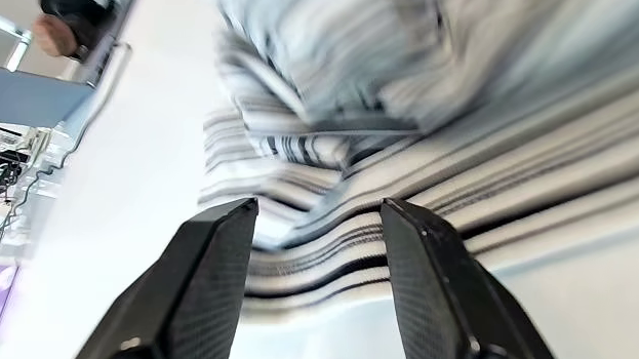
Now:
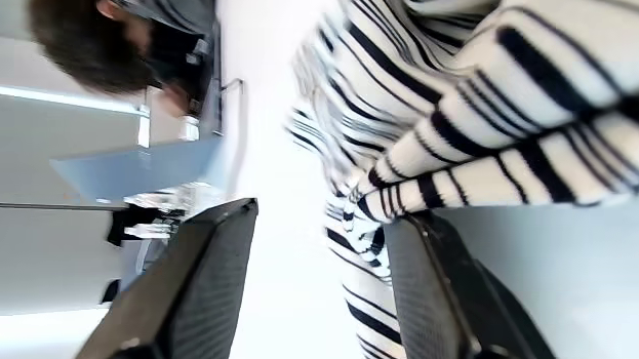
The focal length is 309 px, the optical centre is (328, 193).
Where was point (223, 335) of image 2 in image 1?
on the gripper
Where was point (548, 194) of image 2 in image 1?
moved
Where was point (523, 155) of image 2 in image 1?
moved
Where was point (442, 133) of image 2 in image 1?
moved
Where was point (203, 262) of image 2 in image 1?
on the gripper
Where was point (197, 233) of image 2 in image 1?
on the gripper
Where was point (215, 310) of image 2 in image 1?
on the gripper
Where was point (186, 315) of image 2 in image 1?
on the gripper
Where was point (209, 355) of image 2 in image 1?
on the gripper
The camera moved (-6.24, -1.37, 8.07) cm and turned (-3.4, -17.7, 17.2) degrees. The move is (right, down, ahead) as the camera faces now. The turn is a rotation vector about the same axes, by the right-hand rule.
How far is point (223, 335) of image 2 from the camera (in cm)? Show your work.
Match in image 1: it moves with the camera, so can't triangulate
Depth: about 7.4 cm
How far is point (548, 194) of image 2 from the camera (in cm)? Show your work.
Match in image 1: it moved, so can't triangulate
Depth: about 6.2 cm
